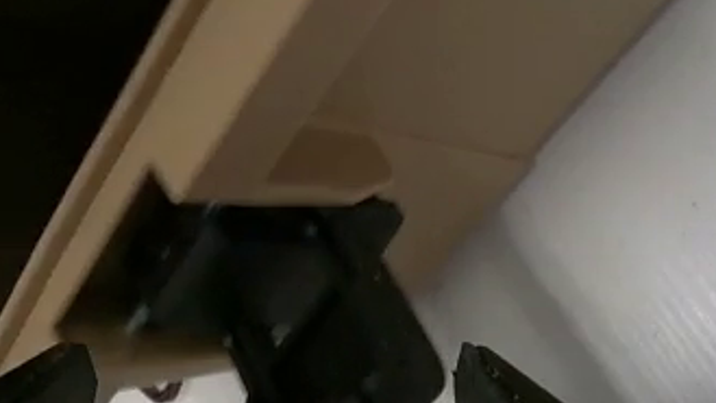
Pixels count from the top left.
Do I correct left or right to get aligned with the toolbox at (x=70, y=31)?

left

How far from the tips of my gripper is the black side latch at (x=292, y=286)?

0.045 m

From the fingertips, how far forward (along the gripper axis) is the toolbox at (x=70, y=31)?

0.223 m

